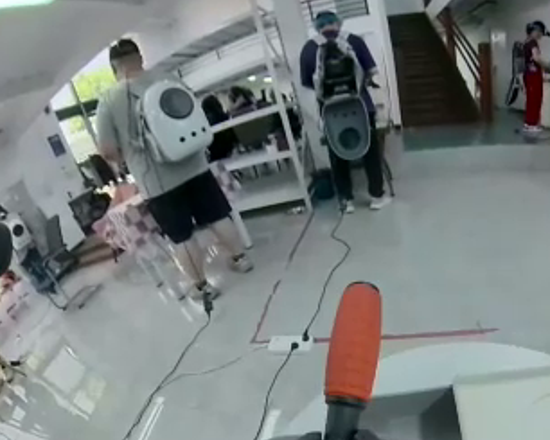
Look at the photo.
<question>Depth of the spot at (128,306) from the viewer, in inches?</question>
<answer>86.9in</answer>
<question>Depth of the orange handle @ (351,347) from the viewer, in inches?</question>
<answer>4.0in</answer>
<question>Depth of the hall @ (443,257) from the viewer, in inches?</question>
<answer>53.8in</answer>
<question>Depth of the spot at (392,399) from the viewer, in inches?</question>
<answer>7.8in</answer>
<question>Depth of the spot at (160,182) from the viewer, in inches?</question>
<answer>60.6in</answer>
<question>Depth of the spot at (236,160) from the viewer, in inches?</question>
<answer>114.7in</answer>
